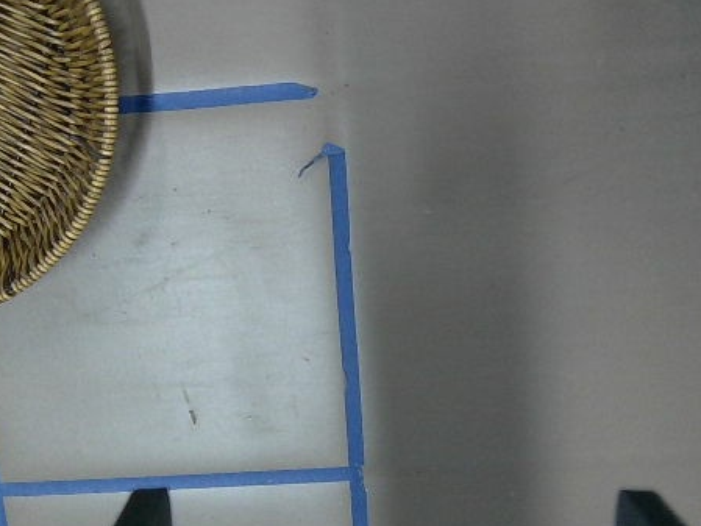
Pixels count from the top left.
Seen from the camera, the point at (177, 77) lies at a depth of 0.401 m.
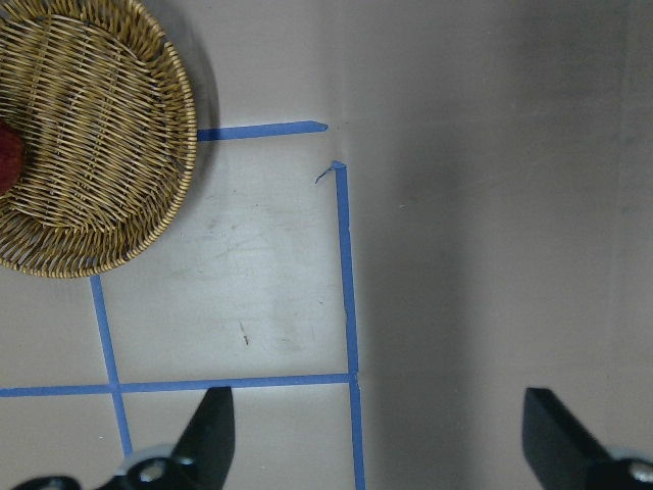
Seen from the camera, the point at (628, 378) lies at a depth of 0.442 m.
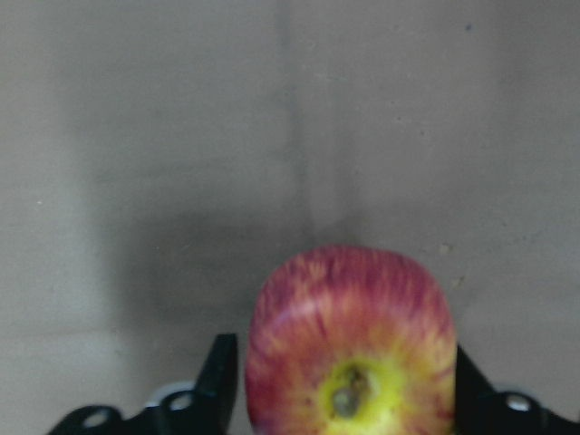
Seen from the camera, the point at (508, 182) lies at a depth of 0.148 m.
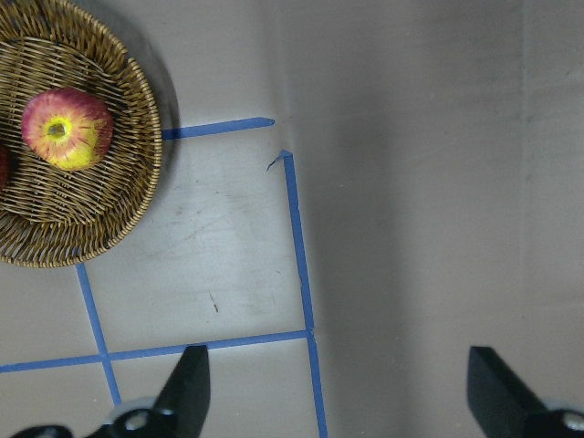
Seen from the camera, the point at (77, 311) lies at a depth of 0.460 m.
